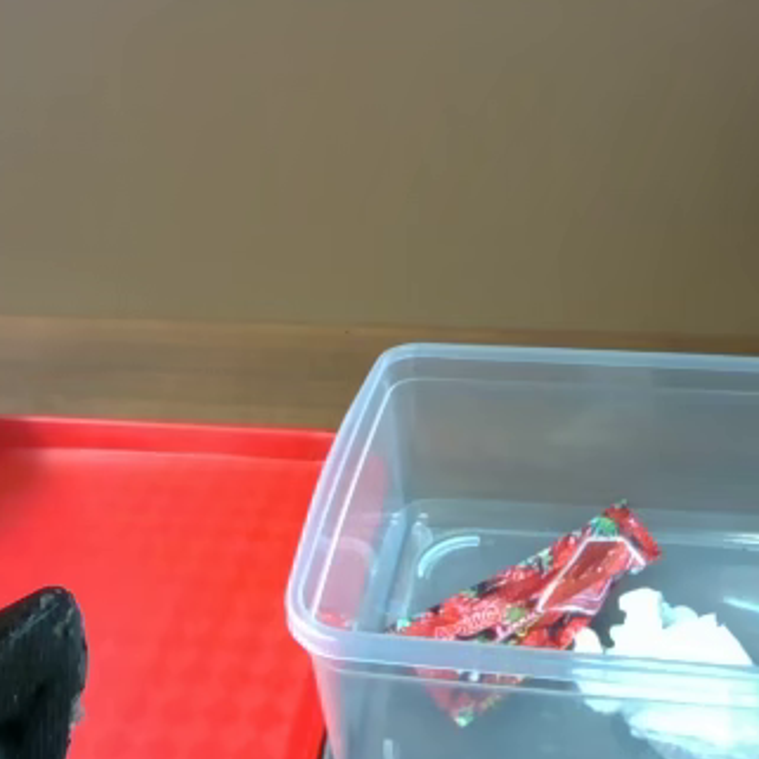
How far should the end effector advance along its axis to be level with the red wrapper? 17.6 centimeters
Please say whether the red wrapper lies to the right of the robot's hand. Yes
